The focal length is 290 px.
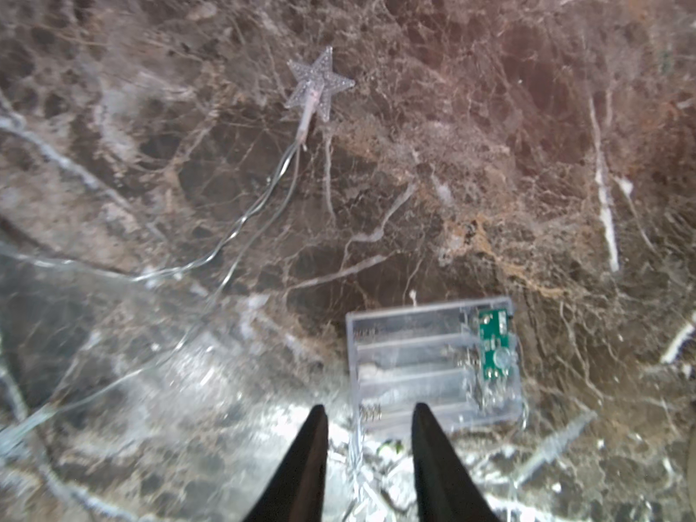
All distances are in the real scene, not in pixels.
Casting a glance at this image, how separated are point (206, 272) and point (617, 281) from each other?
7.86 inches

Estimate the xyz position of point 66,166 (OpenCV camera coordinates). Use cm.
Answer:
(-11.3, -3.6, 12.5)

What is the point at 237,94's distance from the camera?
0.128 metres

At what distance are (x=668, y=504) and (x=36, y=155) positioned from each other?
336 mm

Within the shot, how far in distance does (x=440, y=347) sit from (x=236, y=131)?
0.424 feet

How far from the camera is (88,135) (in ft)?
0.411

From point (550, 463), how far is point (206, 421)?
0.165 m

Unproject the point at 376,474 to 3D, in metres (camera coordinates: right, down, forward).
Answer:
(0.014, 0.092, 0.136)

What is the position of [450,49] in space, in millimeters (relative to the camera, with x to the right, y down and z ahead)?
(49, -94, 134)

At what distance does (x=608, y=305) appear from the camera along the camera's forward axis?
0.142m

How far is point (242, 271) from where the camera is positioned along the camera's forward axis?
130 mm

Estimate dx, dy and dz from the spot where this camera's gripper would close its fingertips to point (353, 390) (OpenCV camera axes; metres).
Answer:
(-0.004, 0.007, 0.038)

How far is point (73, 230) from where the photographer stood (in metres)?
0.126

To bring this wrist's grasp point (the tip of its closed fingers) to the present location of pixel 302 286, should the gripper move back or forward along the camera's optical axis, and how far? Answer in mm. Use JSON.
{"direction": "forward", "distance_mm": 36}

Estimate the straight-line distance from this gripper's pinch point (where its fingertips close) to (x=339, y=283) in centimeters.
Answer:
5.4

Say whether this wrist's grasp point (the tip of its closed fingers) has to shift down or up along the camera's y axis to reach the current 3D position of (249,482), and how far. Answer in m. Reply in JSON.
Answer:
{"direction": "down", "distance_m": 0.042}

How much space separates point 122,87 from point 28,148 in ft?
0.138

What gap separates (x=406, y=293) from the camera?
0.135 m

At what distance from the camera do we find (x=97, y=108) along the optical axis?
125mm

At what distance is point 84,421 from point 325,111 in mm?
157

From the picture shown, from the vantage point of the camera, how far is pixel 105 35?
12.5 cm

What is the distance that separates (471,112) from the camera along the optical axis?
0.135 meters
